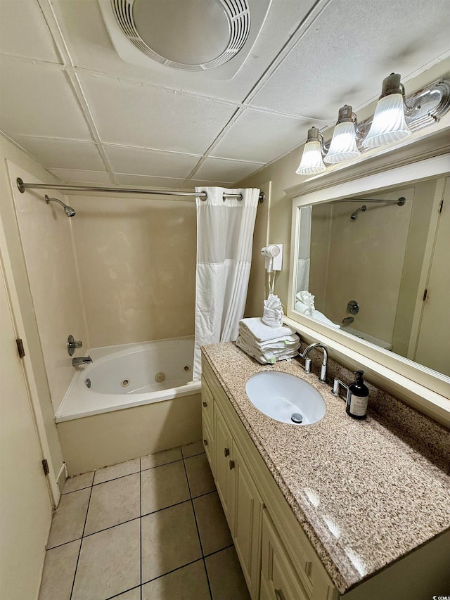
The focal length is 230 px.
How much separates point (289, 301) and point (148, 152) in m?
1.23

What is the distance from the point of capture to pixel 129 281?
7.60 feet

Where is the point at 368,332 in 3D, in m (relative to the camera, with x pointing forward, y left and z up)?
(1.06, -0.65, -0.15)

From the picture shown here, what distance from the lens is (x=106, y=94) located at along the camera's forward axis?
83 cm

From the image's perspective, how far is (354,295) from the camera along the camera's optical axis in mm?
1143

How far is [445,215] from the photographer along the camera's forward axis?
79 cm

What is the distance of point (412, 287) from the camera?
3.01 feet

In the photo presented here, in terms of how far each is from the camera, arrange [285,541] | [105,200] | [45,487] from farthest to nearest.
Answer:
[105,200], [45,487], [285,541]

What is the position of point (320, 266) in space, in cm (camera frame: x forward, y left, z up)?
(131, -54, 19)

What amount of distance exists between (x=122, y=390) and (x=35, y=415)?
42.8 inches

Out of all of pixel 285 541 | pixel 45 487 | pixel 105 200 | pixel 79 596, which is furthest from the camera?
pixel 105 200

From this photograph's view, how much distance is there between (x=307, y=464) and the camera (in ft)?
2.33

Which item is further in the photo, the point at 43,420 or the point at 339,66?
the point at 43,420

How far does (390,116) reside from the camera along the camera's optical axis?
730mm

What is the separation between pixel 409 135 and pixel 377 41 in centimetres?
29

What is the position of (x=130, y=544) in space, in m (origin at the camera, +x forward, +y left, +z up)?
(1.21, 0.49, -1.28)

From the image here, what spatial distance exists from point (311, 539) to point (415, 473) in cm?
39

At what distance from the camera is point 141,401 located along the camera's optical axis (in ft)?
5.30

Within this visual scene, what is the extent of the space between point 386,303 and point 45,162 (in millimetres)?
2126

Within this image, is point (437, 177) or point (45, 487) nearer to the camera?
point (437, 177)

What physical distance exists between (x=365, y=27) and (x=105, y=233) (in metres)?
2.15

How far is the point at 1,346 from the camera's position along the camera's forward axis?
98cm

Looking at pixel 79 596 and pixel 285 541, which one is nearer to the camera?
pixel 285 541
